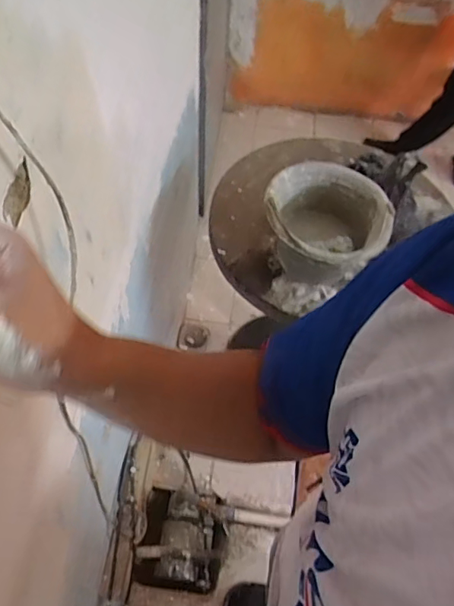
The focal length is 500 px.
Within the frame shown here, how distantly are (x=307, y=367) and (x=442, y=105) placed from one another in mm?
2426

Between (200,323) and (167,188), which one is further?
(200,323)

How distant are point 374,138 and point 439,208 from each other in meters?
1.635

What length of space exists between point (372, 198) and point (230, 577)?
44.11 inches

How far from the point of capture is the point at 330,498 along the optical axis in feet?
1.048

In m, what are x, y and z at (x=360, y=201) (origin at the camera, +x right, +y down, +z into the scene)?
(0.286, -0.217, 1.076)

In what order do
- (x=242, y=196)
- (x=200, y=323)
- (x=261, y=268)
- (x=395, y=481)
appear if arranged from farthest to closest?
(x=200, y=323), (x=242, y=196), (x=261, y=268), (x=395, y=481)

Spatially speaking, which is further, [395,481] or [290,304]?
[290,304]

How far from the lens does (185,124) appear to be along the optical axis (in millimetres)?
1438

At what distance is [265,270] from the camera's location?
1132mm

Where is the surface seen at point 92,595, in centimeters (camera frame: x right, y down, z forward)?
(-27.5, 59.9, 102.2)

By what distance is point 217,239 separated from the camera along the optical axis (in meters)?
1.137

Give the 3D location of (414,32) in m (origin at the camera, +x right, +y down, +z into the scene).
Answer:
(0.837, -1.207, 2.258)

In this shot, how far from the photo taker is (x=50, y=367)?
284mm

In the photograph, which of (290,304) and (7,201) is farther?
(290,304)

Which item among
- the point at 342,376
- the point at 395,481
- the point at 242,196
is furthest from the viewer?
the point at 242,196

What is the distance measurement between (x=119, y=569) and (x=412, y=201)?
1092 mm

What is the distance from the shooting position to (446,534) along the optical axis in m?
0.224

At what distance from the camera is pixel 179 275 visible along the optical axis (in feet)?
6.478

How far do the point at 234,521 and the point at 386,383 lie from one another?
4.503 feet

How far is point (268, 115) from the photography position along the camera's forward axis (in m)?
2.661

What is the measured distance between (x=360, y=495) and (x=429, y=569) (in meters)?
0.057

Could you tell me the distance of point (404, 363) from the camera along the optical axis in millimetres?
271
